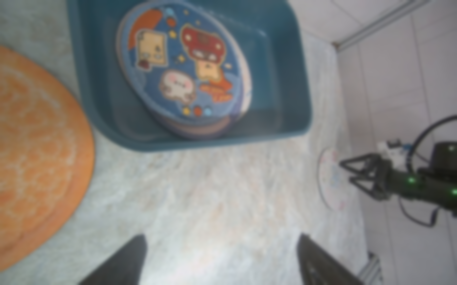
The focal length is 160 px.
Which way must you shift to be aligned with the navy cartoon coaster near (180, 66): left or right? Left
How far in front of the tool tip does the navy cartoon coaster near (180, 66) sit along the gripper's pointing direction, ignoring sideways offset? 19.4cm
